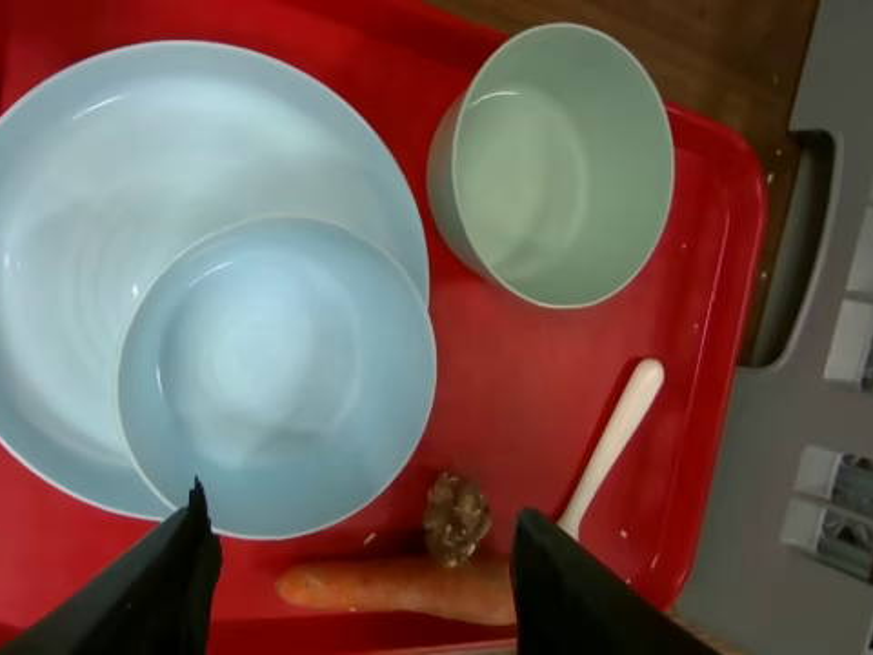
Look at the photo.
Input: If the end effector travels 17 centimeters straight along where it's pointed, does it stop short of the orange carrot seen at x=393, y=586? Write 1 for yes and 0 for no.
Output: 0
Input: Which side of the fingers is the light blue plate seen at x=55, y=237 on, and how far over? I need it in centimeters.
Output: About 11.7 centimeters to the left.
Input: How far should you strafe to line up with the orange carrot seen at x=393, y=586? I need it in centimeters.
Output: Should be 1.4 centimeters to the right.
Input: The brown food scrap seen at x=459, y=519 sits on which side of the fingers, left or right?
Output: It's right for the brown food scrap seen at x=459, y=519.
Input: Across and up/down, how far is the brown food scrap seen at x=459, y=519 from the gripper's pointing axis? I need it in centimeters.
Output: To line the gripper up with the brown food scrap seen at x=459, y=519 in its own frame, it should move 4.7 centimeters to the right and 13.8 centimeters down.
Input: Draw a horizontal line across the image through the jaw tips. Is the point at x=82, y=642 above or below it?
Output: In the image, the point at x=82, y=642 is below the jaw tips.
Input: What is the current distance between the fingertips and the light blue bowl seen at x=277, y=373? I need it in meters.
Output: 0.172 meters in a straight line.
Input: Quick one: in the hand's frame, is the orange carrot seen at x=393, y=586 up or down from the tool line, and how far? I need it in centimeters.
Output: The gripper's vertical error to the orange carrot seen at x=393, y=586, expressed in its own frame, is 16.0 centimeters down.
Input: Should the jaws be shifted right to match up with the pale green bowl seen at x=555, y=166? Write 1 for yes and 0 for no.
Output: 1
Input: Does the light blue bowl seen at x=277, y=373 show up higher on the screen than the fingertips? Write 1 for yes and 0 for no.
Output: 1.
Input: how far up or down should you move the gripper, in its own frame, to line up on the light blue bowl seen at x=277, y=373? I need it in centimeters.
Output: In gripper coordinates, the vertical correction needed to align with the light blue bowl seen at x=277, y=373 is 6.1 centimeters down.
